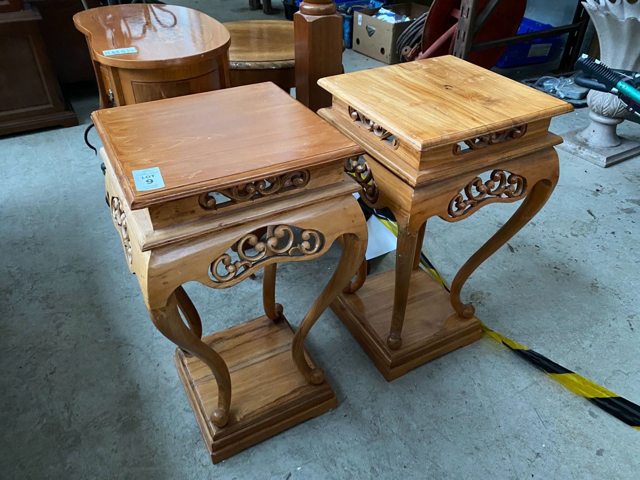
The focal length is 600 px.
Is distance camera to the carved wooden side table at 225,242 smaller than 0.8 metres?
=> No.
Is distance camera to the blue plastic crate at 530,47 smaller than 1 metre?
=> No.
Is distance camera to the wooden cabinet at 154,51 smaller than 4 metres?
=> Yes.
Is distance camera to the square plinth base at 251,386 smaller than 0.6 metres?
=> No.
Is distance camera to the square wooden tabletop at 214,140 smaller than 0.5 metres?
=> No.
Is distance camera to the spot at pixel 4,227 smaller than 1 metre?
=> No.
